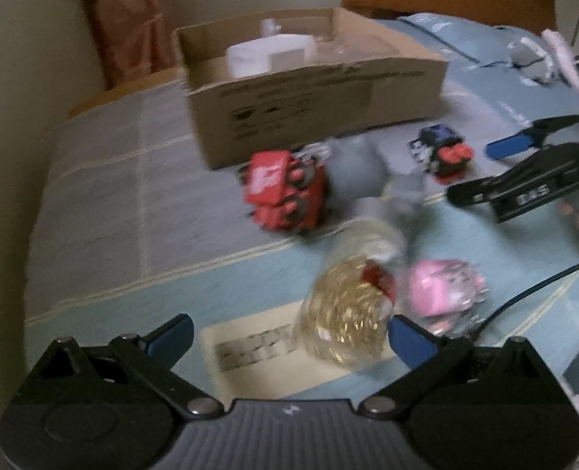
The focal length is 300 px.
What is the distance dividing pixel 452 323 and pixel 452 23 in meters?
1.17

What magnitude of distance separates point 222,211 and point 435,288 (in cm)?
15.3

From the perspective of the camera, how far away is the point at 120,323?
0.543 feet

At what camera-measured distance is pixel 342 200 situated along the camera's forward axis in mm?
194

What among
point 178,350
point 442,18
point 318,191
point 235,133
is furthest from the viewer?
point 442,18

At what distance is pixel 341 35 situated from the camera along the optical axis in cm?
38.1

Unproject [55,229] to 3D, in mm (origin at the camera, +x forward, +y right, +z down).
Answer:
(207, -207, -8)

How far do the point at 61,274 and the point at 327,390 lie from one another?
0.683ft

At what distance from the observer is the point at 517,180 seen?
0.15 metres

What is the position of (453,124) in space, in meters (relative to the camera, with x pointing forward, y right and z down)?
(0.294, 0.189, -0.130)

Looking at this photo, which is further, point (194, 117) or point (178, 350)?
point (194, 117)

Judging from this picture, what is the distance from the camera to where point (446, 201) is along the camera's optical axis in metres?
0.22

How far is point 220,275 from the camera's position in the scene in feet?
0.61

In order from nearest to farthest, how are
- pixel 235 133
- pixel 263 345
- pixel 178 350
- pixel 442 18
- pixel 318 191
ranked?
pixel 178 350
pixel 263 345
pixel 318 191
pixel 235 133
pixel 442 18

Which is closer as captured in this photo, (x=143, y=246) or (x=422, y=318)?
(x=422, y=318)

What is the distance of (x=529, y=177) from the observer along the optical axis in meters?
0.14

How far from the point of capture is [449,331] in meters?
0.15

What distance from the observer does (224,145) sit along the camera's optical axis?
224 mm

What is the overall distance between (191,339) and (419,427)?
10.6cm

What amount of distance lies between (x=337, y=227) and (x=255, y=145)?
95 millimetres

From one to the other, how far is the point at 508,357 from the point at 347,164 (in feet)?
0.47

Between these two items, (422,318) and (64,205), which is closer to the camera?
(422,318)

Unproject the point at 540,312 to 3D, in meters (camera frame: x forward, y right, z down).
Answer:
(0.162, 0.190, 0.057)
